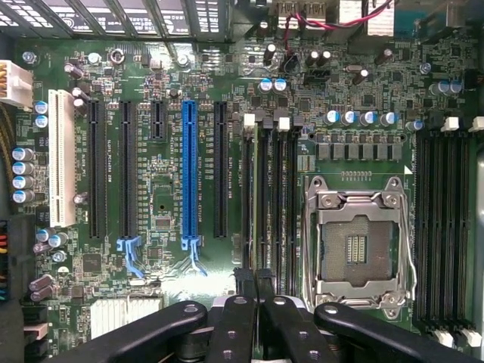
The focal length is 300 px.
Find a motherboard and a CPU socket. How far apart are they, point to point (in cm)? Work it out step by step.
Motherboard: at (193, 169), depth ≈ 19.7 cm
CPU socket: at (357, 256), depth ≈ 20.9 cm
Offset in the image plane ≈ 12.8 cm
Depth offset = 20.9 - 19.7 = 1.2 cm
Straight-line distance = √(offset in the image plane² + depth offset²) = √(12.8² + 1.2²) = 12.9 cm
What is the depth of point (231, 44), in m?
0.202
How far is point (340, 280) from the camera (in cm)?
20.8
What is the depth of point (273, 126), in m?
0.196
